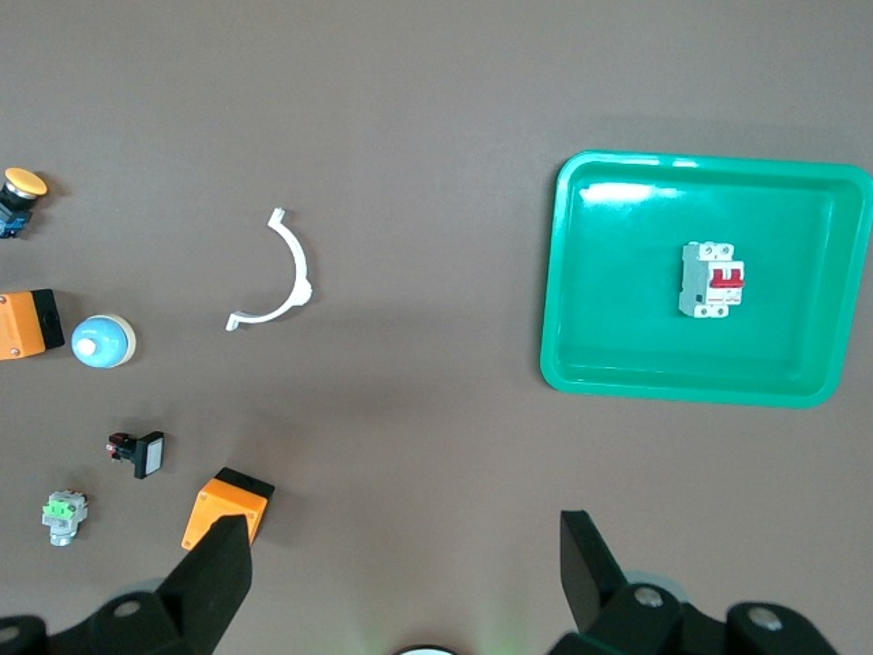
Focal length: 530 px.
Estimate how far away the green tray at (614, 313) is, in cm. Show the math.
Physical size ≈ 26.7 cm
Edge pixels: (698, 402), (714, 157)
Size in the image = sqrt((714 - 698)^2 + (402 - 157)^2) = 246 px
Depth = focal length * physical size / size in the image = 530 * 26.7 / 246 = 57.5 cm
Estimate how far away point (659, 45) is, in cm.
55.3
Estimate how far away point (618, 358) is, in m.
0.616
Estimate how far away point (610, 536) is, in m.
0.655
